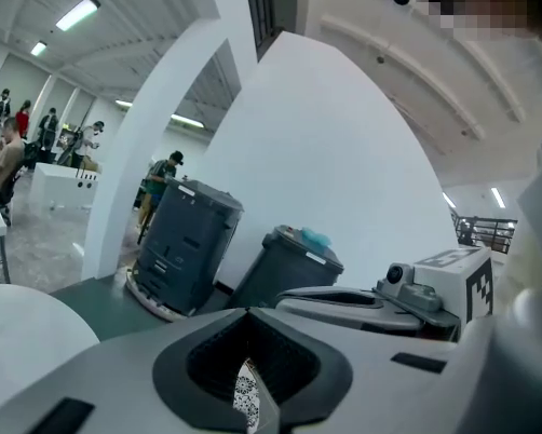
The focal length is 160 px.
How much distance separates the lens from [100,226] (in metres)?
0.87

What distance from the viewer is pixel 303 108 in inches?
67.95

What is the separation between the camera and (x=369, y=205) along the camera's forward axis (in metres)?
1.67

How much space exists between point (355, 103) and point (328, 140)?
2.160ft

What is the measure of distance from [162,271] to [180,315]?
40.7cm

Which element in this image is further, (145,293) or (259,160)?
(259,160)

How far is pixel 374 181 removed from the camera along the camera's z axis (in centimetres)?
166.5

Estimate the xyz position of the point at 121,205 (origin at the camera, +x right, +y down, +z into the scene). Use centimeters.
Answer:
(-115.7, -10.7, 96.4)

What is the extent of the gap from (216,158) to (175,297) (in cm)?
149.9

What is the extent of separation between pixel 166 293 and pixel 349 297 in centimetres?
138.8

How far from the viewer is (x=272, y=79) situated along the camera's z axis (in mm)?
1715

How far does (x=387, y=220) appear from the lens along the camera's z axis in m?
1.64

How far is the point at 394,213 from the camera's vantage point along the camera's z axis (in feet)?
5.34

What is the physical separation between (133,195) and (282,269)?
1.31m

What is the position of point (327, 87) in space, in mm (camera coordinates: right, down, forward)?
(730, -1570, 1705)

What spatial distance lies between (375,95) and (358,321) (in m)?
2.57

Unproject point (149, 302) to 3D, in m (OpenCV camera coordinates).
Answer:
(-0.961, 0.693, 0.991)

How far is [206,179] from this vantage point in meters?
1.75

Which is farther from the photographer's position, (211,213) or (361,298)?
(211,213)

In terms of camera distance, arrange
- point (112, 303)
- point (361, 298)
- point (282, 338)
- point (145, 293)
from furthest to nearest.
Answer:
point (145, 293) → point (112, 303) → point (361, 298) → point (282, 338)

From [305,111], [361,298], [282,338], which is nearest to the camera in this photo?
[282,338]

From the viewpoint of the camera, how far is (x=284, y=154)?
1746mm
